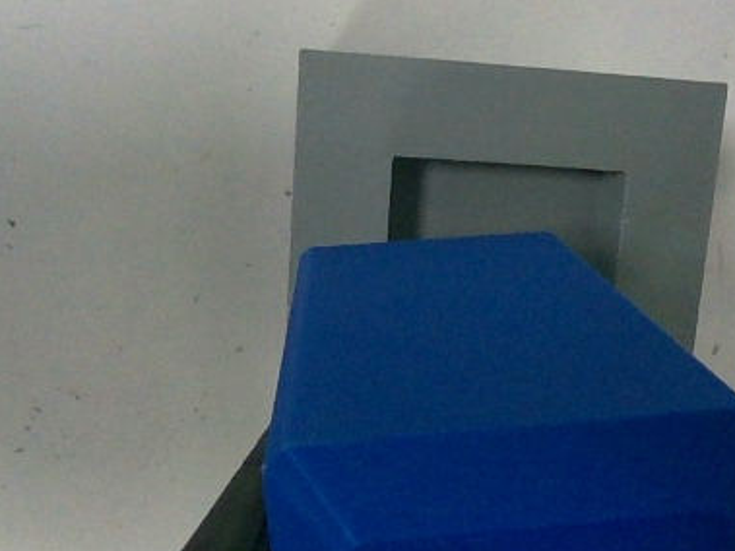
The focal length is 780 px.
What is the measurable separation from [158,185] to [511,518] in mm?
186

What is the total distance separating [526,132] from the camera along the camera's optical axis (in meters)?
0.158

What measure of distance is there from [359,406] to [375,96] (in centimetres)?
9.7

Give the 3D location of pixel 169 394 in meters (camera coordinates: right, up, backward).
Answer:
(-0.061, -0.037, -0.241)

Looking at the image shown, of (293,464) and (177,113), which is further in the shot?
(177,113)

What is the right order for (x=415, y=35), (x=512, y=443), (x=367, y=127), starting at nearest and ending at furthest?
(x=512, y=443) → (x=367, y=127) → (x=415, y=35)

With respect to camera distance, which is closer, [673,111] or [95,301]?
[673,111]

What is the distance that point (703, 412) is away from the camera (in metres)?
0.069

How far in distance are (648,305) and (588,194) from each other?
28mm

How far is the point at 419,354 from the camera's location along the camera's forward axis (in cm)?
8.3

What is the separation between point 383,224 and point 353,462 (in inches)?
3.90

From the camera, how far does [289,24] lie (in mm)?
224

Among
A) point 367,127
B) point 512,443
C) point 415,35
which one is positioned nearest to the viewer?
point 512,443

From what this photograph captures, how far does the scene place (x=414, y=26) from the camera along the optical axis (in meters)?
0.224

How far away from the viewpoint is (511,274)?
0.109 metres

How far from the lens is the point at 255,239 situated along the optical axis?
23.3 cm

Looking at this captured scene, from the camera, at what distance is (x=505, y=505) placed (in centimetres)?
6.4

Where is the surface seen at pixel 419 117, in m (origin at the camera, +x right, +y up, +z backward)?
(0.011, 0.032, -0.156)

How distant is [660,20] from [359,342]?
187 mm

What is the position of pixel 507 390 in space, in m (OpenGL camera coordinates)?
(0.013, -0.011, -0.073)

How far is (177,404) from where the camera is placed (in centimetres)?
24.2

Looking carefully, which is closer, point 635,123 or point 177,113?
point 635,123

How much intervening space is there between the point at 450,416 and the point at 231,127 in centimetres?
17.4
